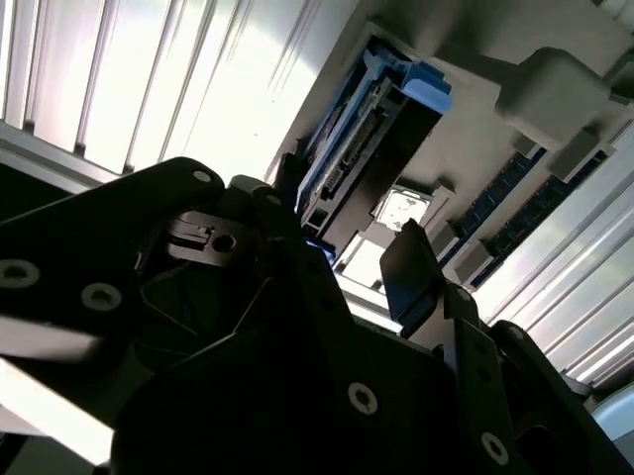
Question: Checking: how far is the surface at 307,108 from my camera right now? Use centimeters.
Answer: 28.4 centimeters

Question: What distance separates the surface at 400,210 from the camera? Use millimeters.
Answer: 307 millimeters

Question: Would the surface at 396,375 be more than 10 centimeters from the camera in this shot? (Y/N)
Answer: N

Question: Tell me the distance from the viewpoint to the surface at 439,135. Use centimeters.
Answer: 28.8 centimeters

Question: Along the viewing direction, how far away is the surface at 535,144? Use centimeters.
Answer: 27.0 centimeters

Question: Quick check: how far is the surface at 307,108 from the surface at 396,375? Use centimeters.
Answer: 23.8 centimeters

